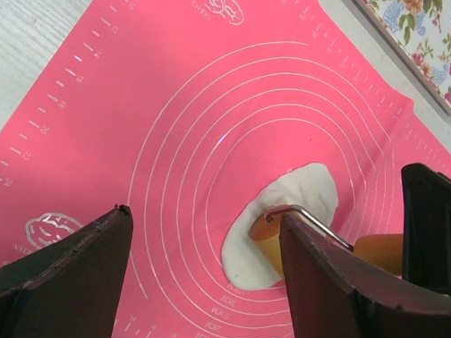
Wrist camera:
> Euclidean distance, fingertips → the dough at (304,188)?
about 7.8 inches
